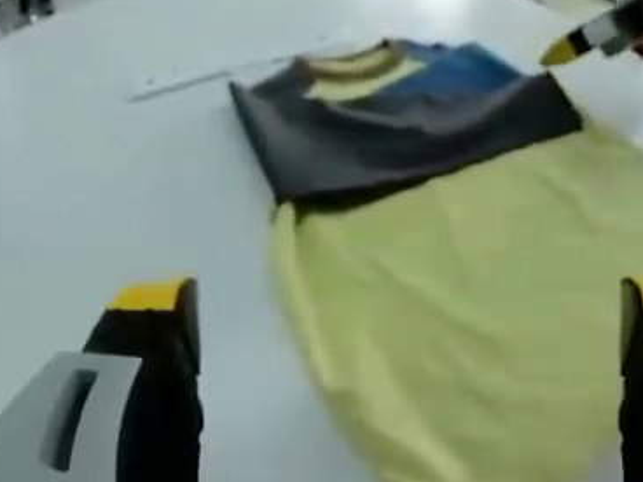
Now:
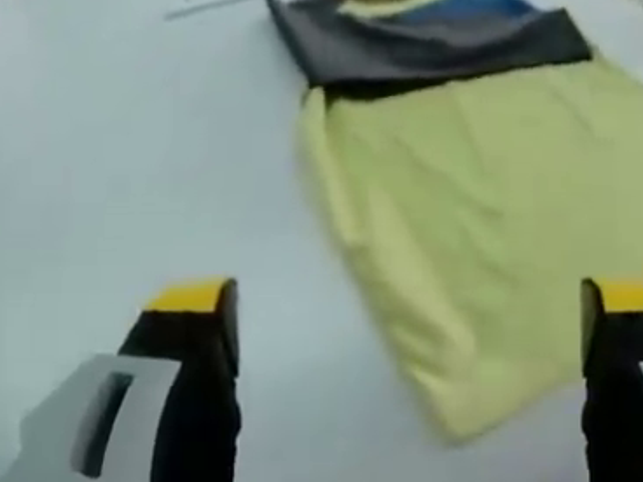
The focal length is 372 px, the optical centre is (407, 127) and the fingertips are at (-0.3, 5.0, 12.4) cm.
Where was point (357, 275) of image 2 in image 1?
[341, 418]
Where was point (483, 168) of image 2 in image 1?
[471, 284]
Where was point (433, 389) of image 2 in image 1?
out of view
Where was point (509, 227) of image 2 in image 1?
[502, 350]
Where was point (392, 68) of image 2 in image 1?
[365, 172]
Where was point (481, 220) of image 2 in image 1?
[471, 347]
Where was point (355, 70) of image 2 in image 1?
[324, 178]
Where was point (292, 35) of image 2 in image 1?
[257, 133]
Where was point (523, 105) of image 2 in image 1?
[511, 197]
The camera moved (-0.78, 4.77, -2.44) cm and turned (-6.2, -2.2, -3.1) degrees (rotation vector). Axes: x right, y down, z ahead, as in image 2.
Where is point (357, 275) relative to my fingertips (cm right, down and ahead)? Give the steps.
Match in image 1: (341, 418)
Lens distortion: too large to triangulate
Depth by eye ≈ 17.4 cm
Right of the camera ≈ -2.5 cm
Down from the camera ≈ 7.4 cm
Offset = (right, down, depth) - fingertips = (-2.5, 7.4, 17.4) - (-0.3, 5.0, 12.4) = (-2.2, 2.4, 5.0) cm
Is that point where the fingertips would close? no
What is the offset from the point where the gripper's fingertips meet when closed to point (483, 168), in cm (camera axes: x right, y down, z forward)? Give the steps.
Match in image 1: (471, 284)
Lens distortion: too large to triangulate
Depth by eye ≈ 23.6 cm
Right of the camera = (x - centre x) · depth / focal length = (483 - 407) · 23.6 / 372 = 4.8 cm
Down from the camera = (y - centre y) · depth / focal length = (168 - 127) · 23.6 / 372 = 2.6 cm
Offset = (right, down, depth) - fingertips = (4.8, 2.6, 23.6) - (-0.3, 5.0, 12.4) = (5.1, -2.4, 11.2) cm
Is that point where the fingertips would close? no
